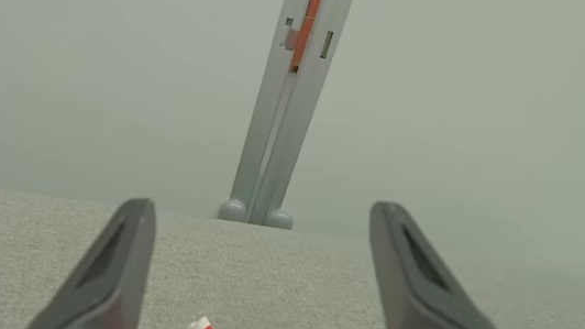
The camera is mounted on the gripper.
For the spot at x=61, y=79 and the spot at x=451, y=163, which is farther from the camera?
A) the spot at x=61, y=79 B) the spot at x=451, y=163
Answer: B
Give me the range from the camera to the spot at x=346, y=8.
A) 140 centimetres B) 69 centimetres
Answer: B
Range to the spot at x=268, y=237?
A) 15 centimetres B) 45 centimetres C) 31 centimetres D) 22 centimetres
Answer: B
